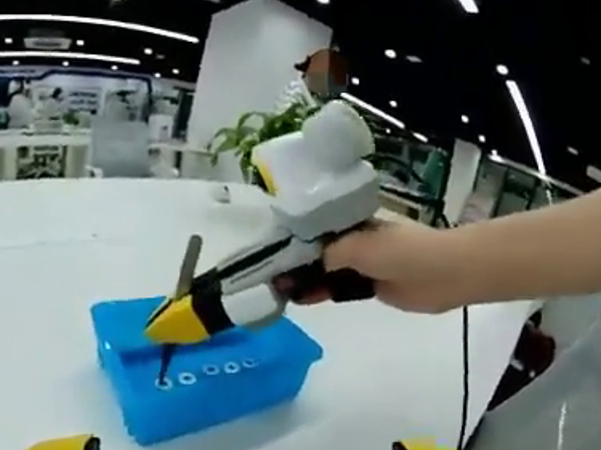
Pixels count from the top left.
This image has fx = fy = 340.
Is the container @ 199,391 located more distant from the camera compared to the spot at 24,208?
Nope
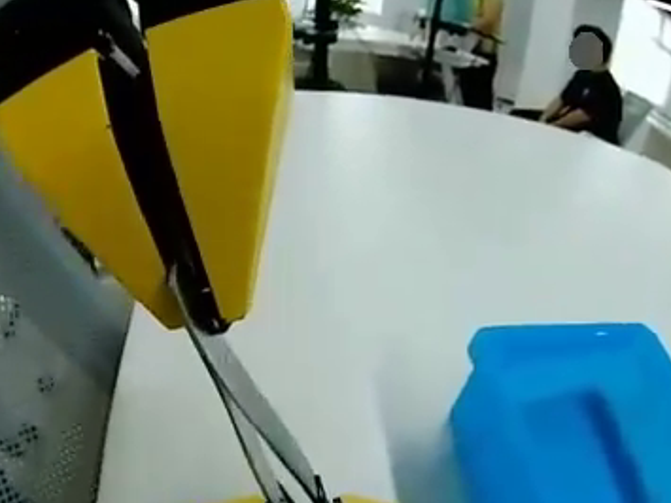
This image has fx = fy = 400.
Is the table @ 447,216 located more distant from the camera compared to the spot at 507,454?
Yep
